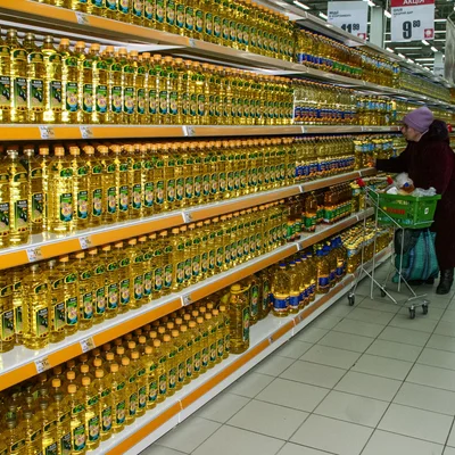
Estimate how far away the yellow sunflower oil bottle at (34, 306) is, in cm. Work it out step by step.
Edges: (36, 263), (36, 349)
Real size ≈ 37.4 cm
Size in the image = 349 - 263 = 86 px
Focal length ≈ 580 px
Depth = focal length × real size / size in the image = 580 × 37.4 / 86 = 252.2 cm
